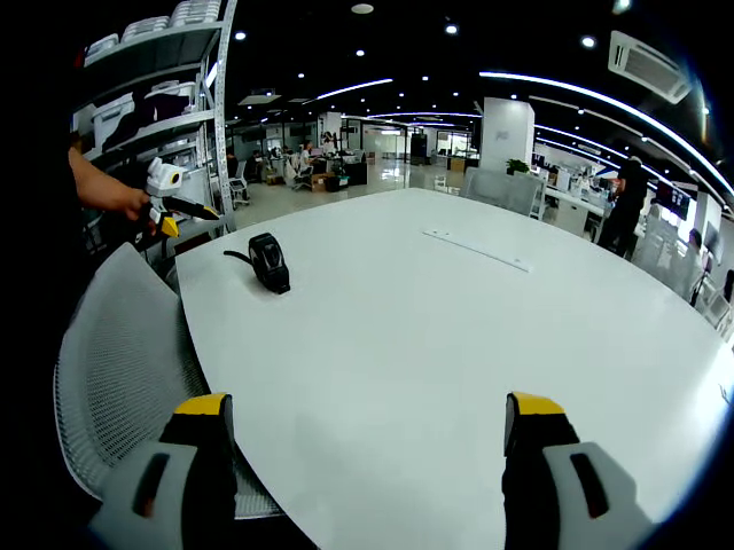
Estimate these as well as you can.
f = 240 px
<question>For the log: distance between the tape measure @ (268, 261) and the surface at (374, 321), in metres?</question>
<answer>0.20 m</answer>
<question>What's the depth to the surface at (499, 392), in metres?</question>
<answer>0.23 m</answer>
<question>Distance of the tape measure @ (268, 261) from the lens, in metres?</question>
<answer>0.37 m</answer>
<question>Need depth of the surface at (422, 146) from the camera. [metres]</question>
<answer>5.32 m</answer>
